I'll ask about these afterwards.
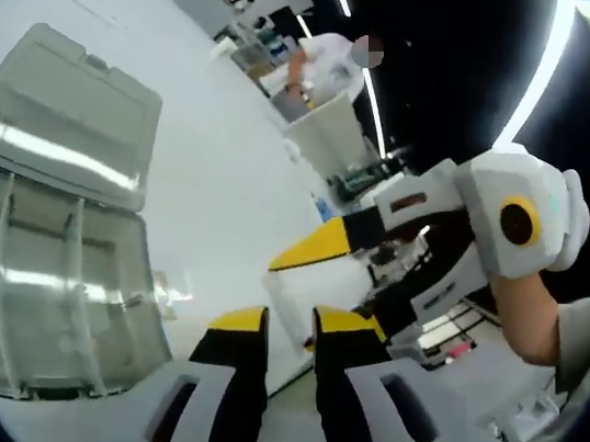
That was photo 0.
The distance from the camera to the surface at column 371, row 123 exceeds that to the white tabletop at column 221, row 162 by 406 centimetres.
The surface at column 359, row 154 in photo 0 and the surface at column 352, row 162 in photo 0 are 9 centimetres apart.
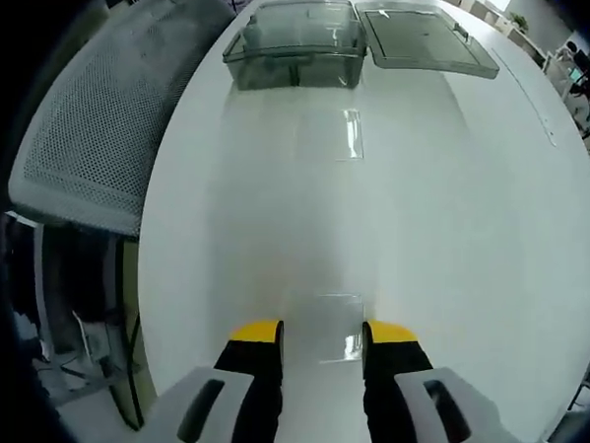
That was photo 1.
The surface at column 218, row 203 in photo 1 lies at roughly 14 centimetres from the camera.
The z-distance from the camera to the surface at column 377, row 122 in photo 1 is 15 centimetres.
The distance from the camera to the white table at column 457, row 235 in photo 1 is 12 centimetres.
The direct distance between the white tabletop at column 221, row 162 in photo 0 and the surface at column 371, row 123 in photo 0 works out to 484 centimetres.
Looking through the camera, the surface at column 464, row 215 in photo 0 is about 12 centimetres away.
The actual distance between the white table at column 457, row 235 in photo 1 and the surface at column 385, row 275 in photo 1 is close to 7 centimetres.
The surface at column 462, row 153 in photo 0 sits 286 centimetres from the camera.
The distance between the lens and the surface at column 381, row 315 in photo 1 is 12 centimetres.
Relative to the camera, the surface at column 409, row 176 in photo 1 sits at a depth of 13 centimetres.
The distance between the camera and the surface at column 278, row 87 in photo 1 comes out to 16 centimetres.
